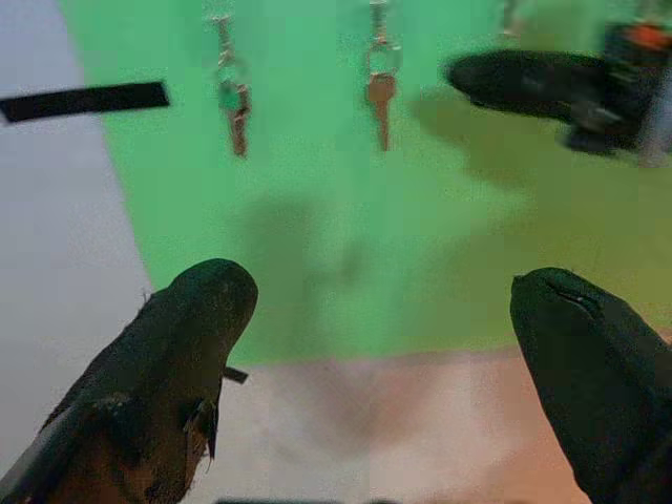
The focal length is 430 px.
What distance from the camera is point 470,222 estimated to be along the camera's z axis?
0.353 metres

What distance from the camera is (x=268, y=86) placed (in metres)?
0.287

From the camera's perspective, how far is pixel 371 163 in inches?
12.64

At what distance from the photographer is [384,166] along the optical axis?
1.061 feet

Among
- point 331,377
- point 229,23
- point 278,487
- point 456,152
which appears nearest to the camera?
point 229,23

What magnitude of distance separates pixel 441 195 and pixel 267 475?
41.3 centimetres

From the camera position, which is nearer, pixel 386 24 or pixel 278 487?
pixel 386 24

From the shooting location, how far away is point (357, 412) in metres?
0.480

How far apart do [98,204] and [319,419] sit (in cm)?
31.9

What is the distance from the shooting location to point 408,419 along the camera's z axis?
495 mm

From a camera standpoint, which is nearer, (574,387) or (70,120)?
(574,387)

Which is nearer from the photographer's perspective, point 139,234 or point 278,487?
point 139,234

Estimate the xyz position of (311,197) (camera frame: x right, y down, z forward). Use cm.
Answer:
(-2.2, -4.2, 33.3)

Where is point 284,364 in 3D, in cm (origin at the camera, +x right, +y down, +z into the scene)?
(-5.6, 11.3, 42.8)

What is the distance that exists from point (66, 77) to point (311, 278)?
22.7 centimetres

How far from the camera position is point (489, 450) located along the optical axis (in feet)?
1.767

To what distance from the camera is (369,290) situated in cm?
38.5

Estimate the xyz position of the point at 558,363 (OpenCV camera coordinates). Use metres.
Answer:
(0.042, 0.022, 0.082)

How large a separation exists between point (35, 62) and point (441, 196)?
292 mm

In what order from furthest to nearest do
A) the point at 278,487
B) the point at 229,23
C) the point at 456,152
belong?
the point at 278,487, the point at 456,152, the point at 229,23

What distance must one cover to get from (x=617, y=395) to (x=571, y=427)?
0.047ft

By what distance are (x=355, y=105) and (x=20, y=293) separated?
31.7 cm

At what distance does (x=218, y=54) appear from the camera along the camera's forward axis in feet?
0.900
